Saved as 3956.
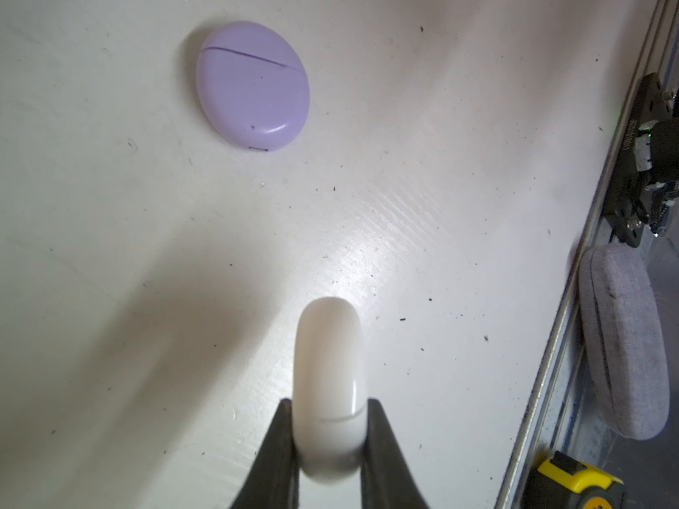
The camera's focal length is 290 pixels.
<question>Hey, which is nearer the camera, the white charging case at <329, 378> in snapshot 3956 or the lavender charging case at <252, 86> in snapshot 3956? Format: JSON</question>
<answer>{"answer": "white charging case"}</answer>
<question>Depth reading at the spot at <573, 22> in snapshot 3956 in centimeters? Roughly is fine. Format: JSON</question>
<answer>{"answer_cm": 28}</answer>
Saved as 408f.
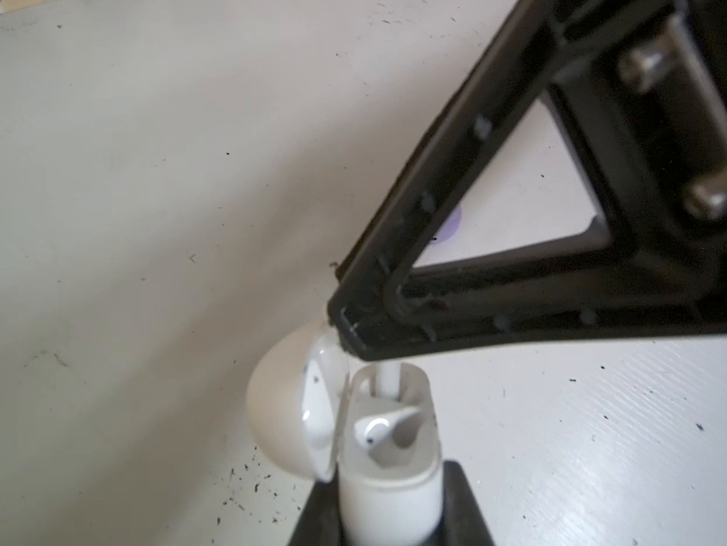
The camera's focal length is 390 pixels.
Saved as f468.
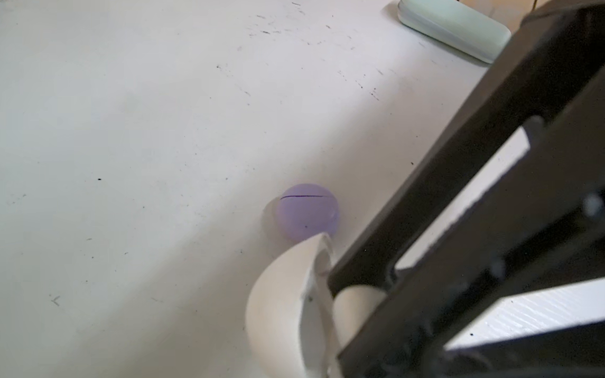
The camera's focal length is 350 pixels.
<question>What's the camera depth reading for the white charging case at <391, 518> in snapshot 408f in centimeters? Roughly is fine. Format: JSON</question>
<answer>{"answer_cm": 7}</answer>
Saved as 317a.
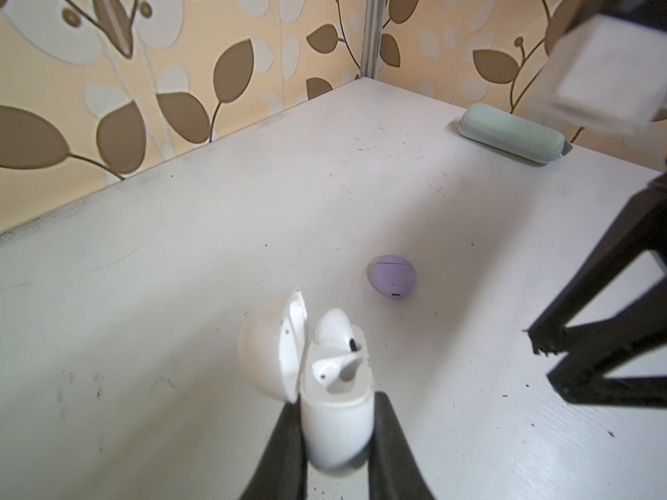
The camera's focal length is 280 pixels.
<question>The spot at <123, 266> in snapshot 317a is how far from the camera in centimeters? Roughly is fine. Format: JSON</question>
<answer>{"answer_cm": 32}</answer>
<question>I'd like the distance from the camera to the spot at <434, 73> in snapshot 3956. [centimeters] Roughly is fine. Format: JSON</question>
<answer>{"answer_cm": 19}</answer>
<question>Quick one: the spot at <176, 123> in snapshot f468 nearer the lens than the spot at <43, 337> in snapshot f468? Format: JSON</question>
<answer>{"answer": false}</answer>
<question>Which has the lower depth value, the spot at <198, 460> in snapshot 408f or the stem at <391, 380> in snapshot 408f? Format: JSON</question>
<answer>{"answer": "stem at <391, 380> in snapshot 408f"}</answer>
